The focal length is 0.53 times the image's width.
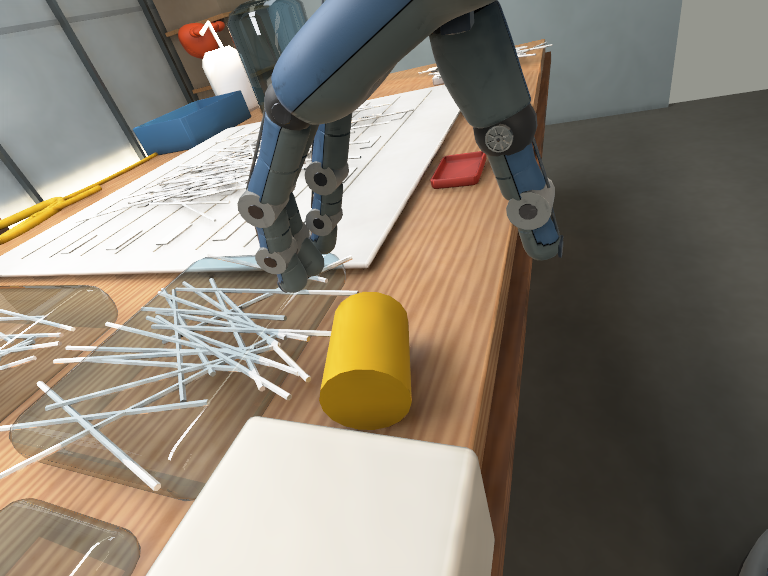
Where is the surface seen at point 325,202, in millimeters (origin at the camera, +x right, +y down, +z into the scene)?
(-47, -69, 334)

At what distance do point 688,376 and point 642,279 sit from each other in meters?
0.48

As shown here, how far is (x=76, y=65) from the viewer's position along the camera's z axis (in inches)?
105.50

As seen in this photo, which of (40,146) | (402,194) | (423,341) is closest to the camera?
(423,341)

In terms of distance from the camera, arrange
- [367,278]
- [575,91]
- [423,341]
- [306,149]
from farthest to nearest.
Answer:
[575,91] > [367,278] > [423,341] > [306,149]

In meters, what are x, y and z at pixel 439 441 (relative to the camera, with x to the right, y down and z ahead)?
(0.053, 0.148, 0.400)

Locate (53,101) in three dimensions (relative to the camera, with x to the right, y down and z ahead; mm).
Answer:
(-2033, -1147, 2558)

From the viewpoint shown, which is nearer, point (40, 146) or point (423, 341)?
point (423, 341)

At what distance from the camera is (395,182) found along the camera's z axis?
915mm

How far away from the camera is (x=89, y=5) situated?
275.4 cm

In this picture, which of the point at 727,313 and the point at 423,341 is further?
the point at 727,313

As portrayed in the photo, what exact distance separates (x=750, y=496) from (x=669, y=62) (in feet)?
9.41

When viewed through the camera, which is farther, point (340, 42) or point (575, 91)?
point (575, 91)

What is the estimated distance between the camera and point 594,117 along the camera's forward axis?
307.8cm

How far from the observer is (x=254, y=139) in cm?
161.2

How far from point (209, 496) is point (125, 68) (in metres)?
3.64

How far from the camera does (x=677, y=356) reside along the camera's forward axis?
128.1cm

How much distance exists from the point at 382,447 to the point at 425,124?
1130mm

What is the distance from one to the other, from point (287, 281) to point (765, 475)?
4.075 feet

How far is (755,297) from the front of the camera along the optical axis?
54.64 inches

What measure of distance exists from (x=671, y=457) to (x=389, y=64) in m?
1.24

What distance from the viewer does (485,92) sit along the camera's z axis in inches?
9.46

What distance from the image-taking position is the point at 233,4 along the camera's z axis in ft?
9.83
